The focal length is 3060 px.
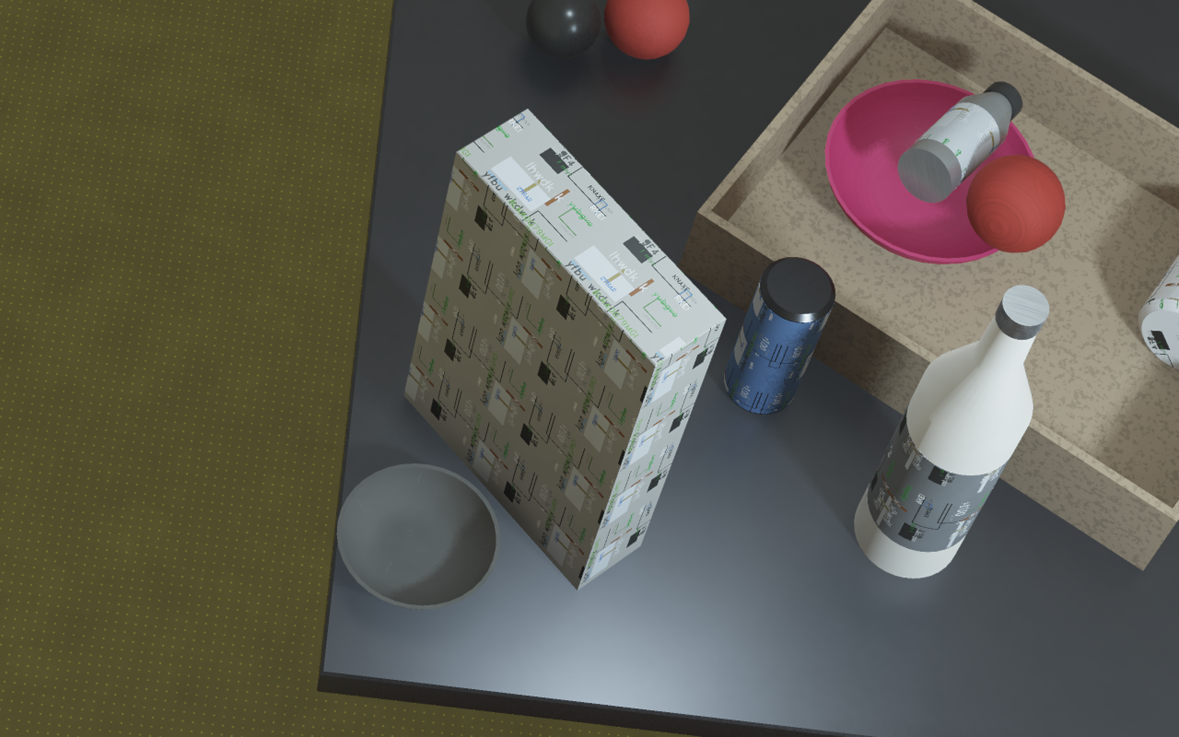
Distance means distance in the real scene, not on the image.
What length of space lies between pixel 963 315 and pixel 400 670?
0.52 meters

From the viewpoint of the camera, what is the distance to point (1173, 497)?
2.21 meters

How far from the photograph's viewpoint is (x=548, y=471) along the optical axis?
6.662 ft

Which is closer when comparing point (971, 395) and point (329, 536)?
point (971, 395)

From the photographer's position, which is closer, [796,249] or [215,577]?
[796,249]

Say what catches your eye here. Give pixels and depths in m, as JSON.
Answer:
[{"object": "can", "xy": [779, 334], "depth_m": 2.096}, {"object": "bottle", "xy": [951, 444], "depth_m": 1.988}]

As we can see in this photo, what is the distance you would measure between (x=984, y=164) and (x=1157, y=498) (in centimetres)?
33.0

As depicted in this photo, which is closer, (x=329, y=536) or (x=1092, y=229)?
(x=1092, y=229)

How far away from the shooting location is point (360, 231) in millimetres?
3335

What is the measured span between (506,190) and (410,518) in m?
0.31

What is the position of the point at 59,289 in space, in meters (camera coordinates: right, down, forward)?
(-0.561, -0.083, 3.236)

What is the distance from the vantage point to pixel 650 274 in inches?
73.69

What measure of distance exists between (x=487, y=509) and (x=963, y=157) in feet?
1.45

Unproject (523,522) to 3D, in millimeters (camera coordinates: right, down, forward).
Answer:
(-45, 106, 2104)

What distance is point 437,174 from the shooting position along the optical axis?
7.389 ft

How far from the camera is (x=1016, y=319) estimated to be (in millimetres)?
1900

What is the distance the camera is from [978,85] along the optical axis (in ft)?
7.79

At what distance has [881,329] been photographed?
2154 millimetres
